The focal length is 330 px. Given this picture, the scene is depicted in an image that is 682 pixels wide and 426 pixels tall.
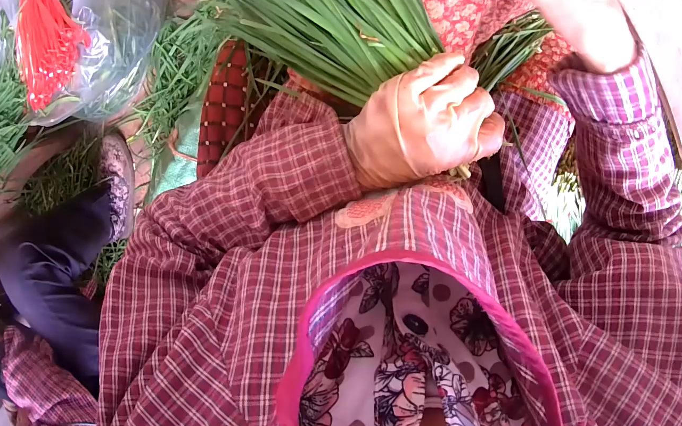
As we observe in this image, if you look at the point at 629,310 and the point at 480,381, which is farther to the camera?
the point at 629,310

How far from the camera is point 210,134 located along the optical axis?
398mm

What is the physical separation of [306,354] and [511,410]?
0.345 ft

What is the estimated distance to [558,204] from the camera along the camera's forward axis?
0.469 meters

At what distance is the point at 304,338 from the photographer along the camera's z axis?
115 millimetres

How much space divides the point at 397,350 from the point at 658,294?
0.607 feet

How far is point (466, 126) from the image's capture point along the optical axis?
0.197 m

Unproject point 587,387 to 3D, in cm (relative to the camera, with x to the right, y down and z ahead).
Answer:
(13.9, 11.0, 13.3)

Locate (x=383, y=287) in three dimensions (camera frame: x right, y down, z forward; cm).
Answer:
(2.5, 4.6, 19.7)

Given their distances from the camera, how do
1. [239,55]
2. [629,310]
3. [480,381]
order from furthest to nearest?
1. [239,55]
2. [629,310]
3. [480,381]

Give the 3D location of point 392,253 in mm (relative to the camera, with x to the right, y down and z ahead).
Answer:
(18, 15, 115)

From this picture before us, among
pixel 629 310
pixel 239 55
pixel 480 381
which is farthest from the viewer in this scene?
pixel 239 55

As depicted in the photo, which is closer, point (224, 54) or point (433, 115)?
point (433, 115)

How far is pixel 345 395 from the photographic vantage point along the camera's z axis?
0.136m

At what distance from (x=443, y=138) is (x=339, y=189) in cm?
9.0

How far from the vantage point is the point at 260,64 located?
374 millimetres

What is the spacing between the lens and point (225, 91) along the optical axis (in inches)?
14.80

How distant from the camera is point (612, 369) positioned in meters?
0.123

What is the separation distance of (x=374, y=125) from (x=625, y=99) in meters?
0.170

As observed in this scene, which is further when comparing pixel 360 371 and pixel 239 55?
pixel 239 55

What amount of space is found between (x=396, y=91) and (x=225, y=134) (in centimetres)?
27.5

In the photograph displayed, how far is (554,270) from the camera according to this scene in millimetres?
276

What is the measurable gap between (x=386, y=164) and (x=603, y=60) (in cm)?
16.4
